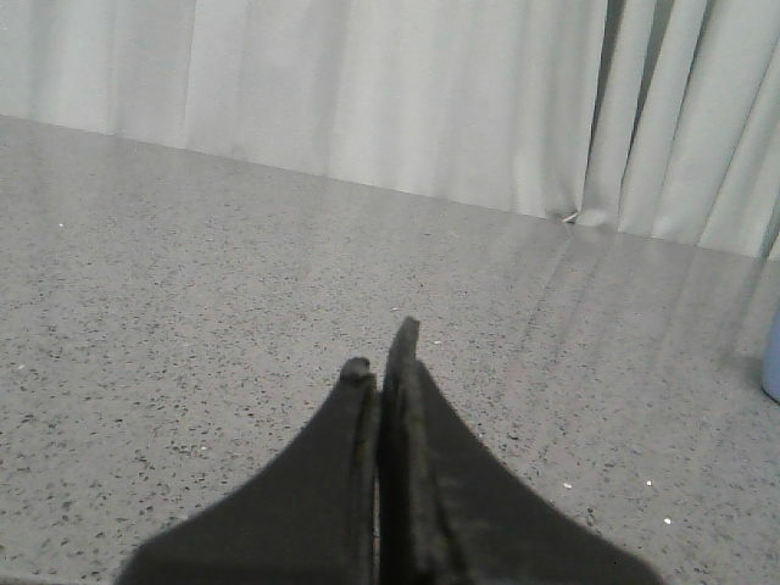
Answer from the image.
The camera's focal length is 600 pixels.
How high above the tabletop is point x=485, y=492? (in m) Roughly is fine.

~0.12 m.

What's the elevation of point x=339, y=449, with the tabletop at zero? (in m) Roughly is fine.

~0.11 m.

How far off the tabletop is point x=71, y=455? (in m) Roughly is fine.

~0.00 m.

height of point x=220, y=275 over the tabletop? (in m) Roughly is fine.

~0.00 m.

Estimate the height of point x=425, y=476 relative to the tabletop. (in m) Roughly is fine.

~0.12 m.

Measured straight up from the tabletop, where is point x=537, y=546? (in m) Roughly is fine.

~0.12 m.

